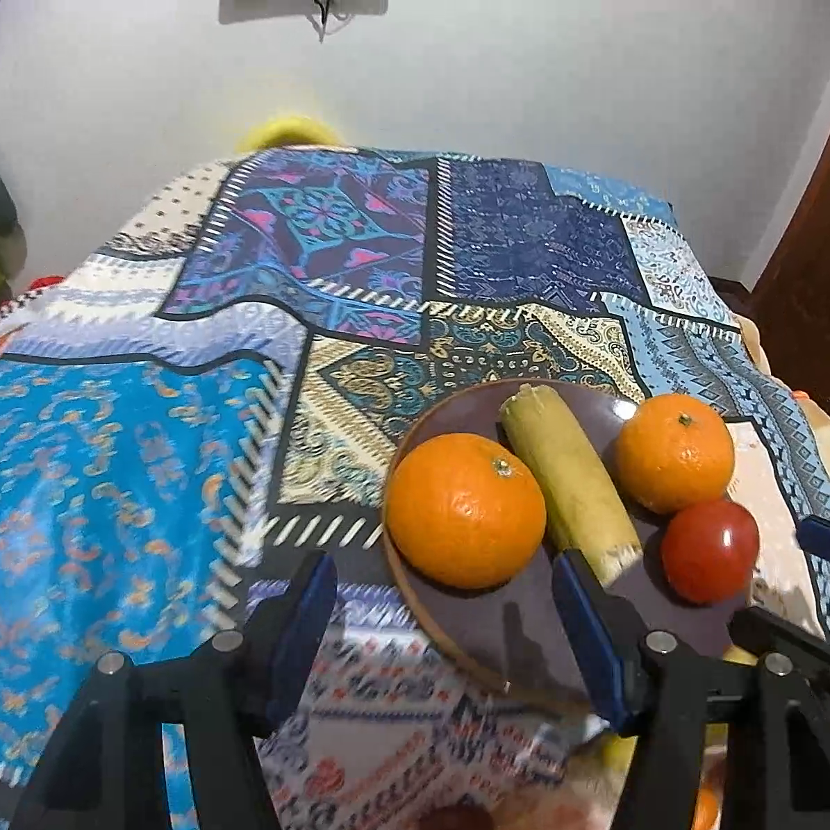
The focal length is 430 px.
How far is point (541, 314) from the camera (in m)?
0.300
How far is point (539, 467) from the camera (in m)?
0.193
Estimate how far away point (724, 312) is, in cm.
37.0
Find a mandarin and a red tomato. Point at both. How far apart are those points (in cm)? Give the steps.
Mandarin: pixel (462, 503), depth ≈ 14.6 cm
Red tomato: pixel (709, 546), depth ≈ 15.3 cm
Gap across the image ≈ 10.8 cm
Depth gap = 15.3 − 14.6 = 0.7 cm
Total distance = √(gap across the image² + depth gap²) = √(10.8² + 0.7²) = 10.8 cm
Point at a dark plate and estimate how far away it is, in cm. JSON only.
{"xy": [505, 635], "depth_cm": 15.5}
